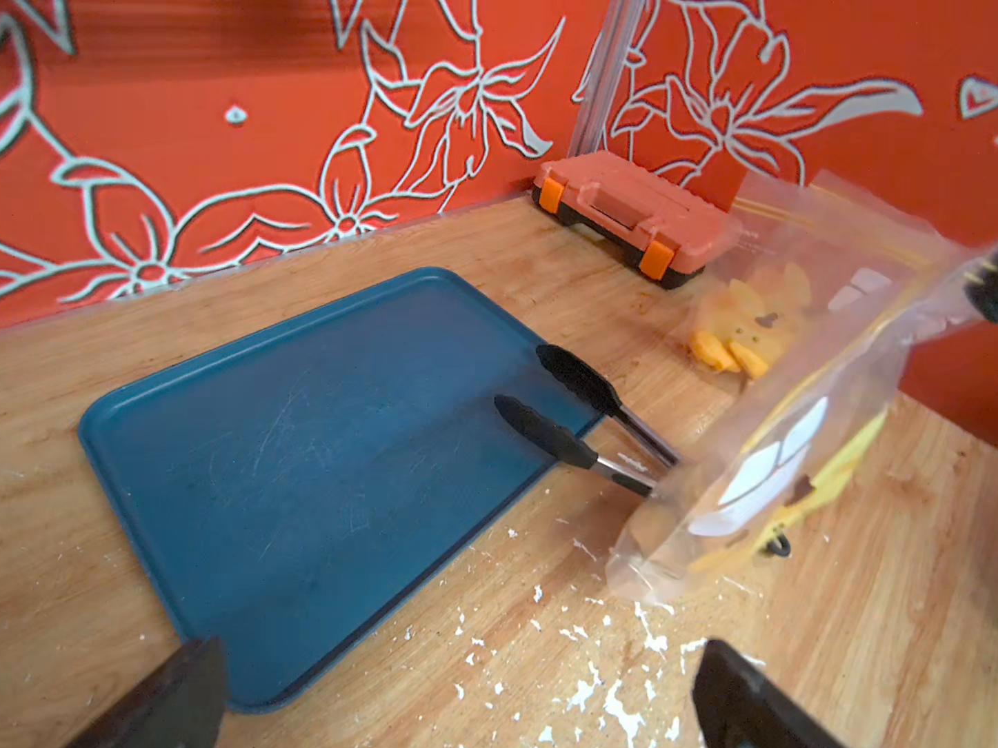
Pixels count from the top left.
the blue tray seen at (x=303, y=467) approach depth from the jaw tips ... 9.3 inches
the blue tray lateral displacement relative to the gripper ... left: 4.8 inches
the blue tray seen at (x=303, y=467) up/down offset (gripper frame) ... down: 4.6 inches
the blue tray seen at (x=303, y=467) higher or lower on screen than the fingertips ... higher
